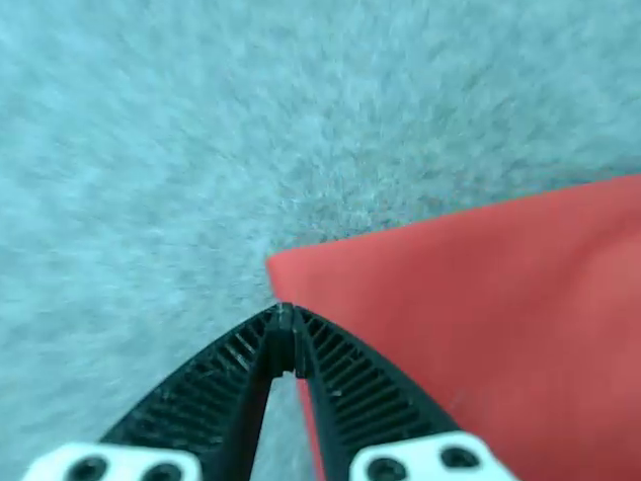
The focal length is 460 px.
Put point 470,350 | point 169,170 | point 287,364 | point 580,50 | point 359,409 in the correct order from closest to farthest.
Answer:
point 359,409 < point 287,364 < point 470,350 < point 169,170 < point 580,50

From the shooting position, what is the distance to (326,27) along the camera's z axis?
0.199m

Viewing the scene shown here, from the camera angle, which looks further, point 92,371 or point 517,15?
point 517,15

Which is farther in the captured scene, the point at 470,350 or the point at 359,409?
the point at 470,350

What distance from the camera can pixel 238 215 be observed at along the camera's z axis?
17.3 cm

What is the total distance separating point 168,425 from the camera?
0.083 metres

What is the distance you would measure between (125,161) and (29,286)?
55 millimetres

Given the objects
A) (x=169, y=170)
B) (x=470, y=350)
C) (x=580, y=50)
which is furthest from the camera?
(x=580, y=50)

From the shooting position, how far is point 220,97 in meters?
0.186

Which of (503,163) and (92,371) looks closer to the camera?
(92,371)

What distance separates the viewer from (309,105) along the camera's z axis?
0.618 feet

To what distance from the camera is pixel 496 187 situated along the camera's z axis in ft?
0.607

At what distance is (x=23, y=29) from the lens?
0.187 metres

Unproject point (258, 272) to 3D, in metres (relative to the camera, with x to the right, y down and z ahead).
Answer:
(-0.023, 0.012, 0.168)

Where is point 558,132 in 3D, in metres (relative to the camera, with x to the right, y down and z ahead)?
(0.099, -0.045, 0.194)

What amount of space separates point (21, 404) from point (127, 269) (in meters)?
0.054

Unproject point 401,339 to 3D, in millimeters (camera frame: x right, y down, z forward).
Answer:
(26, 32, 150)

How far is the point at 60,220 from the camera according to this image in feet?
0.546

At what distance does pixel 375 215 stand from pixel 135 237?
0.090 meters

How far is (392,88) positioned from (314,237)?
7.3 cm

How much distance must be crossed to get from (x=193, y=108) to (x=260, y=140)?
30mm

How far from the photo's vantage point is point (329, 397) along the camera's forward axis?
9.2 centimetres
